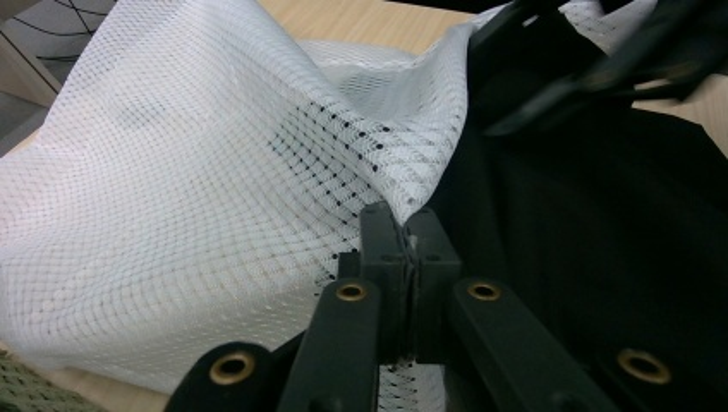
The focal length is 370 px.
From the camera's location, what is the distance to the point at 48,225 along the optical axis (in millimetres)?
288

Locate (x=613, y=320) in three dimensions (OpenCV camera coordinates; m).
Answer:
(0.147, 0.067, 0.217)

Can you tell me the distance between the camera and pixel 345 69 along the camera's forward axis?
347 mm

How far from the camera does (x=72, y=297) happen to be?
23.9cm

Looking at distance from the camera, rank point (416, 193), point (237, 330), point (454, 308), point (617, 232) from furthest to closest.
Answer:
1. point (617, 232)
2. point (237, 330)
3. point (416, 193)
4. point (454, 308)

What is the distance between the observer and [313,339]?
6.0 centimetres

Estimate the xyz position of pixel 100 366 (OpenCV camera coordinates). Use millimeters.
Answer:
(-158, 96, 222)

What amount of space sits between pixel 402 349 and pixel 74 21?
2125mm

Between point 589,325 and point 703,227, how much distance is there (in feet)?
0.33

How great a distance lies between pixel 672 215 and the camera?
241mm

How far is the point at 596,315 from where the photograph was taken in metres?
0.22

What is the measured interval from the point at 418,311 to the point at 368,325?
0.065 feet

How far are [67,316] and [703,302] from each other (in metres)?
0.38

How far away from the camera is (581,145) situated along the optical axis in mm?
271

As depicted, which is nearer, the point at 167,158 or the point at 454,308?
the point at 454,308

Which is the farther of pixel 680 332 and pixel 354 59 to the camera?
pixel 354 59

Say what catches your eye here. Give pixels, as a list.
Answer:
- mesh (189, 172)

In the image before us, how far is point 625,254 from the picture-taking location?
0.781 ft
